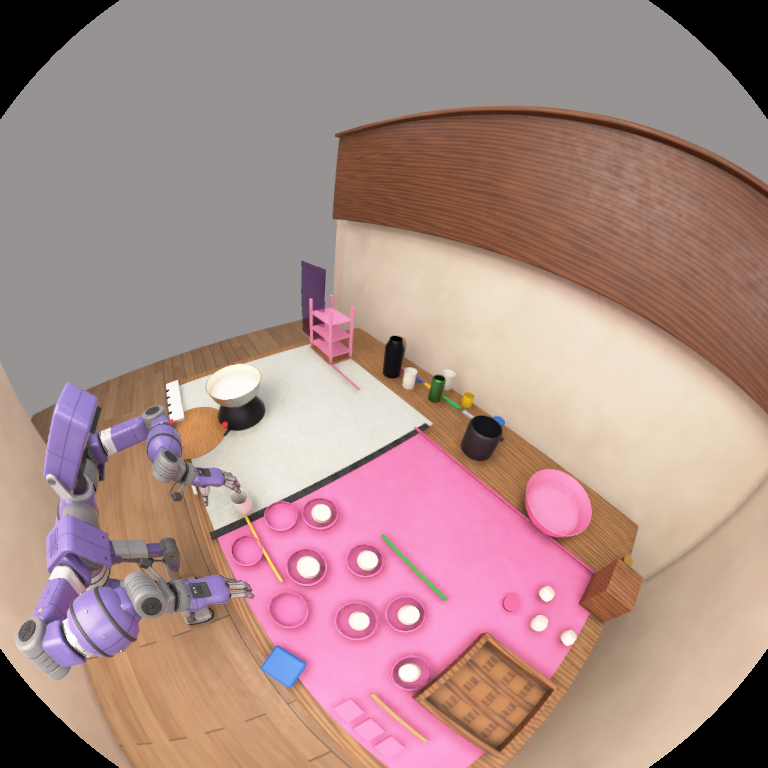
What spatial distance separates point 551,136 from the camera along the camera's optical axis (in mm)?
649

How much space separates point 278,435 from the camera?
113.3 cm

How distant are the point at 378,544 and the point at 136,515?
1.76m

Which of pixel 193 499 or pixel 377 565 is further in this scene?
pixel 193 499

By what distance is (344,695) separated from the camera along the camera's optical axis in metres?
0.39

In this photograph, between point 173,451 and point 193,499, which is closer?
point 173,451

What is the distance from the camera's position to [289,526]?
79.1 centimetres

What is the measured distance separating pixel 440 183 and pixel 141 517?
2.70 metres

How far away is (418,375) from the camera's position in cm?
163.8

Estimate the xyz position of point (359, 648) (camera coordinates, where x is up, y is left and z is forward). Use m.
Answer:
(-0.713, 0.066, 0.517)

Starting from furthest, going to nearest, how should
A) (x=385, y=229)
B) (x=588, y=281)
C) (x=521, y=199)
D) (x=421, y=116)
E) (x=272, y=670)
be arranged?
(x=385, y=229) > (x=421, y=116) > (x=521, y=199) > (x=588, y=281) > (x=272, y=670)

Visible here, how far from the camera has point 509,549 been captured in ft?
2.61

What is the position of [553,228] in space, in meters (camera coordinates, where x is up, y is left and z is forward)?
(0.605, -0.660, 0.838)

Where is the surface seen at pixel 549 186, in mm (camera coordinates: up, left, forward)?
(769, -645, 769)

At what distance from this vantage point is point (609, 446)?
1018mm

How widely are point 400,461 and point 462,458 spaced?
0.28m

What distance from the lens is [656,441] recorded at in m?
0.81

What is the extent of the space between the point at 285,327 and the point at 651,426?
386.3 cm

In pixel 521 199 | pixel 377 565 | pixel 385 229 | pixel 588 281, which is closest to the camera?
pixel 377 565

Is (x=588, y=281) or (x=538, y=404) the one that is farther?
(x=538, y=404)

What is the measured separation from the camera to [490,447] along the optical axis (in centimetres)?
108.3

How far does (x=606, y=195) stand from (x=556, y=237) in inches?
11.10

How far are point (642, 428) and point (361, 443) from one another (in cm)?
127.9
